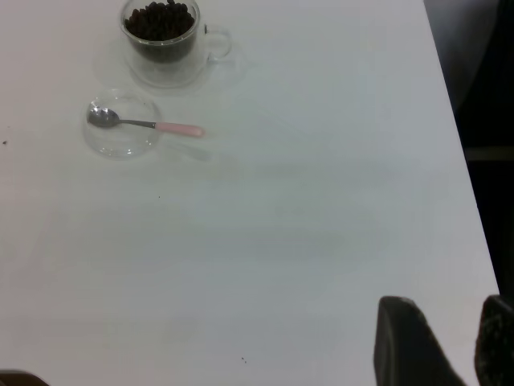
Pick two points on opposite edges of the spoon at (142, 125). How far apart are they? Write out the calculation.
Physical size ≈ 12.7 cm
Edges: (88, 114), (199, 137)
Size in the image = √((199 − 88)² + (137 − 114)²) = 113 px
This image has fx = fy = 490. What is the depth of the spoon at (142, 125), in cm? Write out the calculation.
Depth = focal length × physical size ÷ size in the image = 490 × 12.7 ÷ 113 = 55.1 cm
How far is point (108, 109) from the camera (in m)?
0.558
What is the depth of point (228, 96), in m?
0.575
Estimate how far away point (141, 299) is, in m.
0.457
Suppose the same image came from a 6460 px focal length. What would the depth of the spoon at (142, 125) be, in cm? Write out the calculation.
Depth = focal length × physical size ÷ size in the image = 6460 × 12.7 ÷ 113 = 726.0 cm
